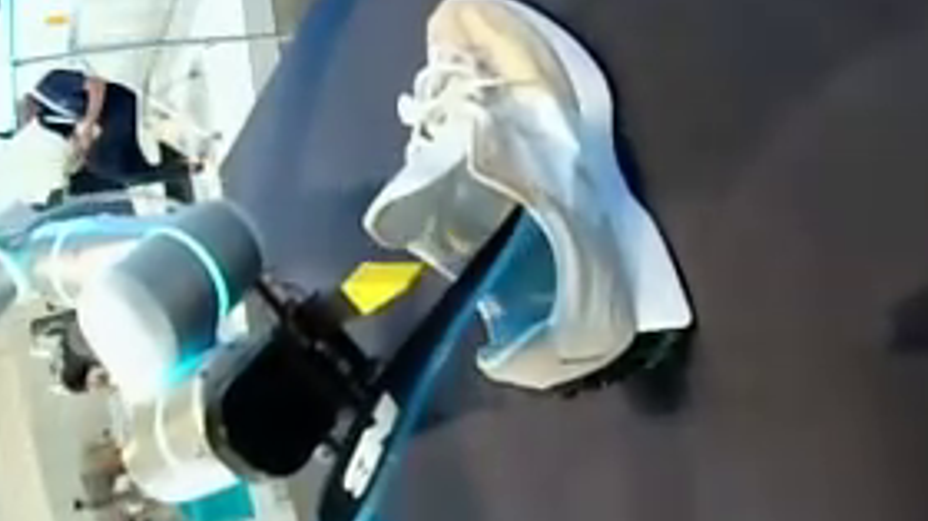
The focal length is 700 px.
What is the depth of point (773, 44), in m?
0.322
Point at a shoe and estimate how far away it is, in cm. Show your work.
Pixel: (505, 107)
Edges: (378, 241), (614, 153)
Size in pixels = √((614 - 378)² + (241 - 153)²) = 252 px
Real size ≈ 15.2 cm
Depth = focal length × real size / size in pixels = 700 × 15.2 / 252 = 42.2 cm
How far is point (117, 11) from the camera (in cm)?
349.0
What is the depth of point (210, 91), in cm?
330.4
